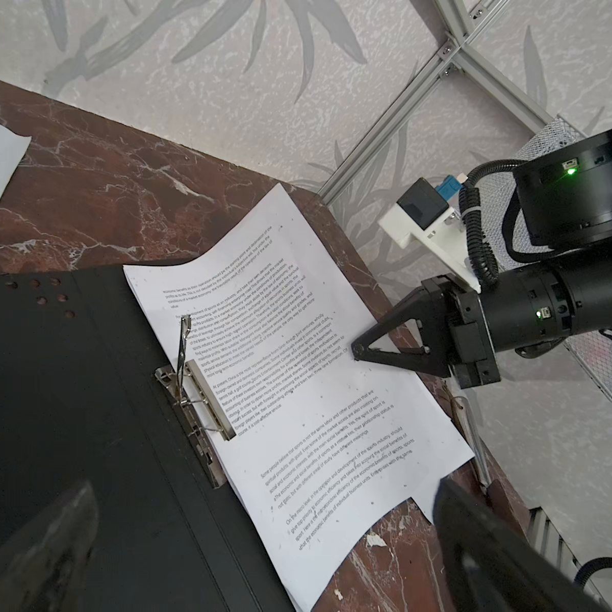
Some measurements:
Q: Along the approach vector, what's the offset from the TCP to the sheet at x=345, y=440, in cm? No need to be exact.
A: 20 cm.
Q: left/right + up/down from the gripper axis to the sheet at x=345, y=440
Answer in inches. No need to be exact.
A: 3 in right, 7 in down.
